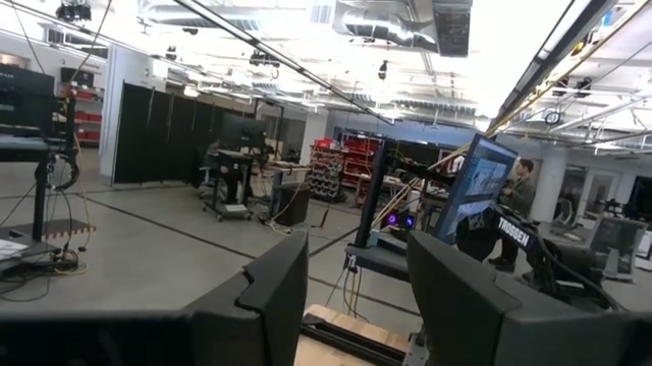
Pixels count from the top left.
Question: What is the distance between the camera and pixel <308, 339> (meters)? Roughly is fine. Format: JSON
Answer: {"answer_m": 0.9}

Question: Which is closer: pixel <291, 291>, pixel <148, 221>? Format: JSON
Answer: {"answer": "pixel <291, 291>"}

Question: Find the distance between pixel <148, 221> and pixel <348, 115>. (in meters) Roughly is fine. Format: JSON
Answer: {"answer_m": 3.6}

